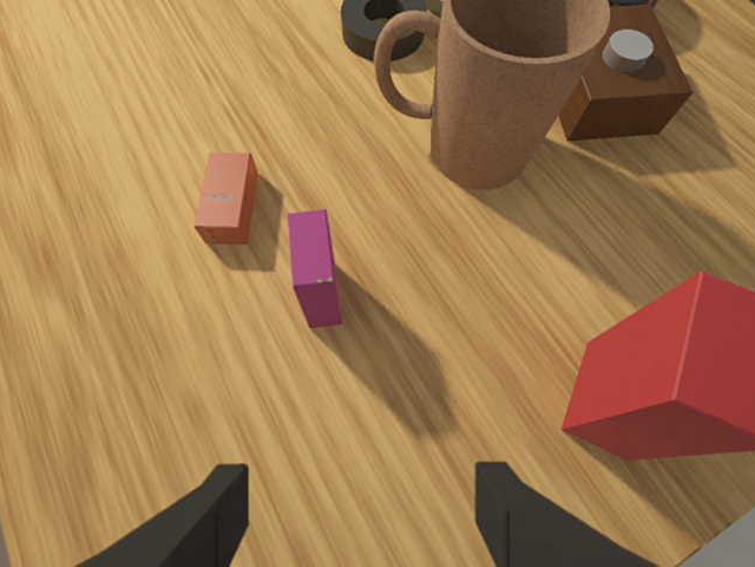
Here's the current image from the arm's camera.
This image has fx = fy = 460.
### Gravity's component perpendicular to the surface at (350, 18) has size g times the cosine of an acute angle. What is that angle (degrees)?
1

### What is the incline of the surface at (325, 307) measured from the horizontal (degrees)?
90

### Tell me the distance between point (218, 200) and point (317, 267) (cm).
10.6

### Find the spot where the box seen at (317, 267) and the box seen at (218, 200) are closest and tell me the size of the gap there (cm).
4.1

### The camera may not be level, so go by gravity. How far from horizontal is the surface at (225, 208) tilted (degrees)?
0

